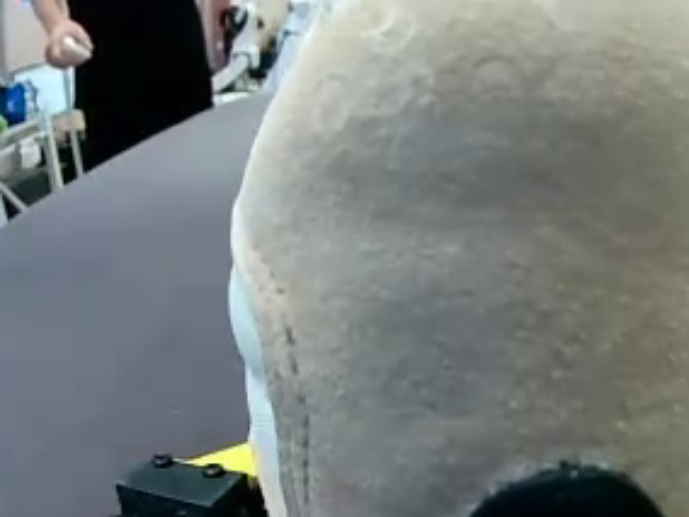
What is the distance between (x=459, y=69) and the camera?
0.04m

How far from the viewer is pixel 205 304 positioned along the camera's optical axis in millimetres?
234

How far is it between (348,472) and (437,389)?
0.02 metres

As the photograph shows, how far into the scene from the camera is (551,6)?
4.2 cm

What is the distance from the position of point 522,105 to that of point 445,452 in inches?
1.42

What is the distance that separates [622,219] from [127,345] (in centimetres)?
21.0

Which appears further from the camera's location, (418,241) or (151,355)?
(151,355)

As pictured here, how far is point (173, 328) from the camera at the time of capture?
0.22 meters

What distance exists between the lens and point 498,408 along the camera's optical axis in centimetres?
4.8

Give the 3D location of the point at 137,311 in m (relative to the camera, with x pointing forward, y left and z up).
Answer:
(0.235, 0.103, -0.025)

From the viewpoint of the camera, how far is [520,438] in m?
0.05

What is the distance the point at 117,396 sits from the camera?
0.18 metres

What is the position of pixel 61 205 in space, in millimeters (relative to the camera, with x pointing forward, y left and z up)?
(423, 269, 46)

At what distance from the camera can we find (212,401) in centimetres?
17.1

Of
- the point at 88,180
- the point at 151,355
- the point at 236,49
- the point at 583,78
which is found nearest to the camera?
the point at 583,78

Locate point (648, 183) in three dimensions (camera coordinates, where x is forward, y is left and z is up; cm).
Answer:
(4.2, -2.9, 0.7)

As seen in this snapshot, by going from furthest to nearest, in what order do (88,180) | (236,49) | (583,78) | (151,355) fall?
(236,49), (88,180), (151,355), (583,78)

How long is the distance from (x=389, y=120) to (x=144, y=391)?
16.7cm

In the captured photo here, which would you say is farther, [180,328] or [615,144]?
[180,328]

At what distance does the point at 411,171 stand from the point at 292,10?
3.15m

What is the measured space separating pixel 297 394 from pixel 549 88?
42 mm

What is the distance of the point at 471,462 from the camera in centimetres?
4.9

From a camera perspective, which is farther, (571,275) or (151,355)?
(151,355)
